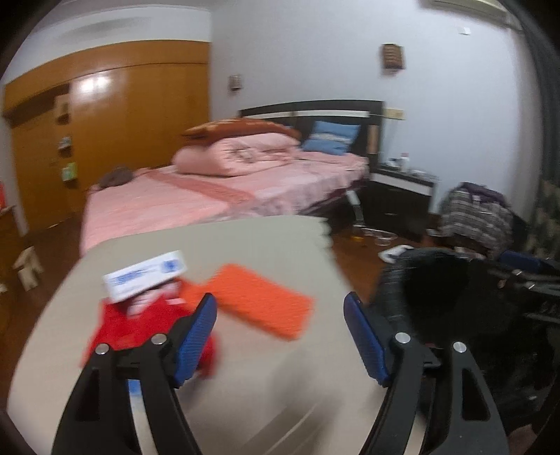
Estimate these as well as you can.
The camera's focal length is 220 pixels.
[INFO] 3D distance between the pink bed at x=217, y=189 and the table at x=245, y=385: 910 millimeters
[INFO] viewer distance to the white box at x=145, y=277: 210 millimeters
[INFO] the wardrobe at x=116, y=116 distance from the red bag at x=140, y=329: 3259 millimeters
